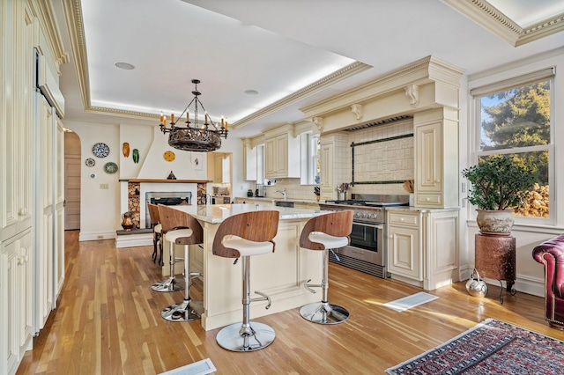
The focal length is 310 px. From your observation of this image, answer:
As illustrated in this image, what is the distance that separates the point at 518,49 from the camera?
10.3 ft

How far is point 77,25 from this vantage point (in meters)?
2.76

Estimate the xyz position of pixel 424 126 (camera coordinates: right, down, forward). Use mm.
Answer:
(1767, -761, 3855)

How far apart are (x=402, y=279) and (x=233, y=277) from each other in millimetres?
2252

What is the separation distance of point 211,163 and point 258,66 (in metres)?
7.71

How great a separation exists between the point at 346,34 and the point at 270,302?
2400mm

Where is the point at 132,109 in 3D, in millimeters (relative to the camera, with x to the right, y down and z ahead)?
(-2973, -1552, 6180)

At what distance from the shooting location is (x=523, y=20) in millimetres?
2977

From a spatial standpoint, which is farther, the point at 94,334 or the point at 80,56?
the point at 80,56

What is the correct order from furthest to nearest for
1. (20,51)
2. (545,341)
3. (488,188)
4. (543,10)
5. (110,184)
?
1. (110,184)
2. (488,188)
3. (543,10)
4. (545,341)
5. (20,51)

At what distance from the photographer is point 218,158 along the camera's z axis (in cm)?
1080

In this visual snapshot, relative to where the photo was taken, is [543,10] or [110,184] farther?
[110,184]

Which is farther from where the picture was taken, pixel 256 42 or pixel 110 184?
pixel 110 184

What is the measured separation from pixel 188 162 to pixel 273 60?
4.34 metres

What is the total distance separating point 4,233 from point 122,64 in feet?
9.96

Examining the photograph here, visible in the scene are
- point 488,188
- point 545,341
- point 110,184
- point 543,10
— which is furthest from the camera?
point 110,184

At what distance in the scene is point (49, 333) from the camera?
2428 millimetres

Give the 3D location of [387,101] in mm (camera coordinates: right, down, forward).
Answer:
(1386, -1131, 4086)

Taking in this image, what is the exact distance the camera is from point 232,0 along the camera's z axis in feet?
7.42

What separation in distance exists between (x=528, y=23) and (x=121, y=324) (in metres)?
4.63

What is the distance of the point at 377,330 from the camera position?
249cm

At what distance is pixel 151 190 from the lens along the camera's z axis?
276 inches

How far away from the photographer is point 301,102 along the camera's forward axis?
5027mm
